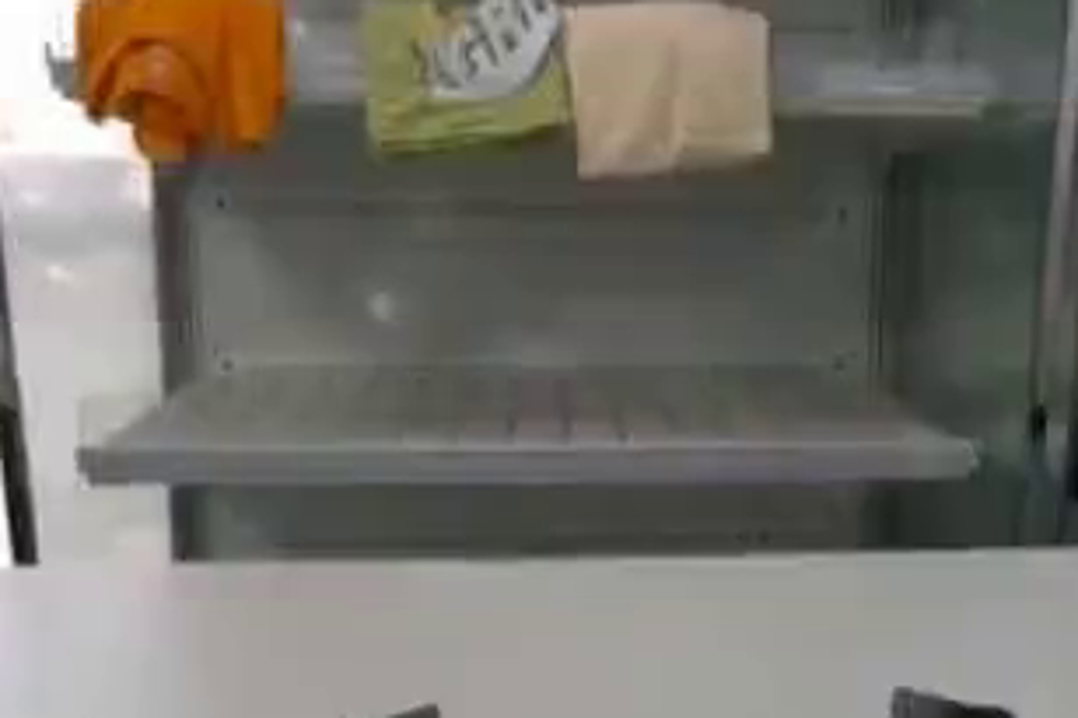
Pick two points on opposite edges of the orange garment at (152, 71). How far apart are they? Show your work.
Actual size ~ 19.4 cm
Endpoints: (71, 71), (285, 71)
Size in pixels = 285 - 71 = 214 px
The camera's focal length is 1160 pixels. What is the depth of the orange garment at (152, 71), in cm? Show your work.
Depth = focal length * actual size / size in pixels = 1160 * 19.4 / 214 = 105.2 cm
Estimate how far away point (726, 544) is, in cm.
156.4
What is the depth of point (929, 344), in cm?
142.7
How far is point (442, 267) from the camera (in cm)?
148.7
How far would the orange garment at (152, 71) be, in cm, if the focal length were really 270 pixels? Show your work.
Depth = focal length * actual size / size in pixels = 270 * 19.4 / 214 = 24.5 cm
